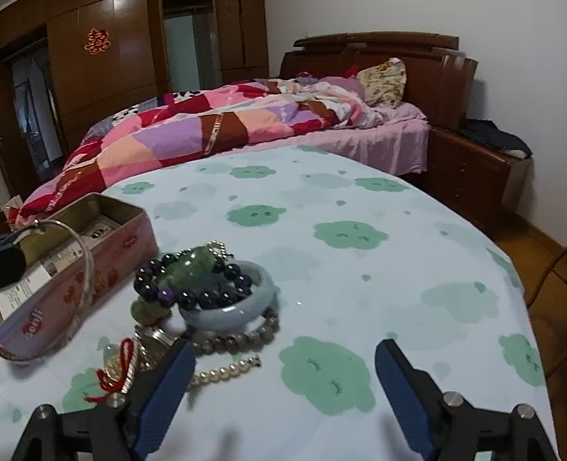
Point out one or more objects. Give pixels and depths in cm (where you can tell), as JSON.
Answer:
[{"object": "pale jade bangle", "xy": [241, 309]}, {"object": "wooden nightstand", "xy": [474, 177], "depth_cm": 119.0}, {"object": "patchwork quilt", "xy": [222, 131], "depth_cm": 100.0}, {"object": "table", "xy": [382, 277], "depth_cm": 21.6}, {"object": "tin", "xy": [108, 254], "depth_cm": 22.1}]

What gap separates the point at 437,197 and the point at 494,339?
60.49 inches

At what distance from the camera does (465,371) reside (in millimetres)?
131

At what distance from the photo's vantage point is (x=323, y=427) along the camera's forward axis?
119 mm

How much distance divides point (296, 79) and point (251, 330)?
2.34 meters

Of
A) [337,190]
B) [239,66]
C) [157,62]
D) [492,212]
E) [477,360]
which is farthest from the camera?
[239,66]

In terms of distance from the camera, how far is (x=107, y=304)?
0.691ft

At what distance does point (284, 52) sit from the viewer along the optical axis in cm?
292.0

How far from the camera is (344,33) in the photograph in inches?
76.74

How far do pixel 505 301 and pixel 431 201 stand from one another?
0.559ft

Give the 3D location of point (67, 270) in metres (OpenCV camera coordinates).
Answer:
(-0.182, 0.027, 0.183)

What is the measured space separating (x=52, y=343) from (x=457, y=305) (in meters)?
0.34

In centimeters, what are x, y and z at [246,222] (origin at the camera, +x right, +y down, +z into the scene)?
(-4.0, -0.9, 30.3)

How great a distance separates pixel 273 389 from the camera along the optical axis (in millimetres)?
144

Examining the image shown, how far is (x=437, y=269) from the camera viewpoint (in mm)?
214

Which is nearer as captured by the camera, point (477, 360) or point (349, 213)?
point (477, 360)

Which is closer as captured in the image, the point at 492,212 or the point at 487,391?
the point at 487,391

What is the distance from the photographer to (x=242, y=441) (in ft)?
0.38
